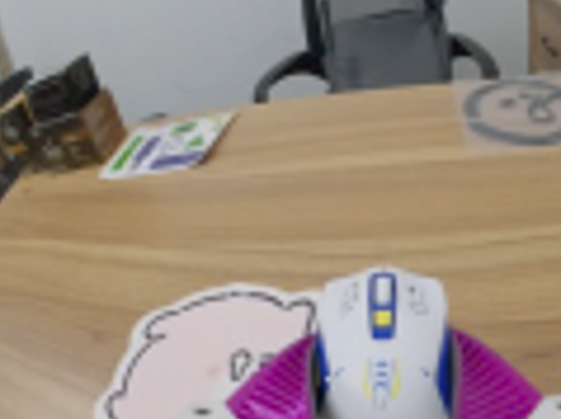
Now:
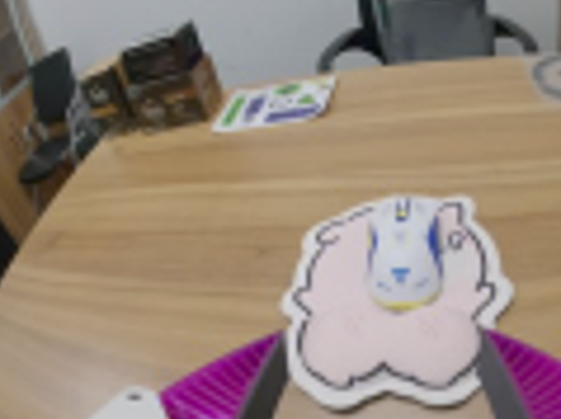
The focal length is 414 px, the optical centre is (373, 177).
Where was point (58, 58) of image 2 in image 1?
[23, 77]
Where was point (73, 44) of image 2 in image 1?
[35, 63]
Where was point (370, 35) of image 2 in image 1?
[316, 57]
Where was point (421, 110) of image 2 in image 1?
[312, 158]
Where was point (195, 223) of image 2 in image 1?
[55, 290]
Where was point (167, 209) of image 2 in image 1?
[40, 268]
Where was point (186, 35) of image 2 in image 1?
[79, 70]
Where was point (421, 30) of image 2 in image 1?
[368, 52]
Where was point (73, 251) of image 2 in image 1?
out of view
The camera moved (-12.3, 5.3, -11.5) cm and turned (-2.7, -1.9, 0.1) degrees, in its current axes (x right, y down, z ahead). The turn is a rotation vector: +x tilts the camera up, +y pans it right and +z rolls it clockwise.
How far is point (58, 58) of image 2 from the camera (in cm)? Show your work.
In image 1: (23, 77)
Lens distortion: too large to triangulate
Depth ≈ 164.2 cm
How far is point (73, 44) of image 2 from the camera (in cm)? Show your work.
In image 1: (35, 63)
Lens distortion: too large to triangulate
Depth ≈ 180.5 cm
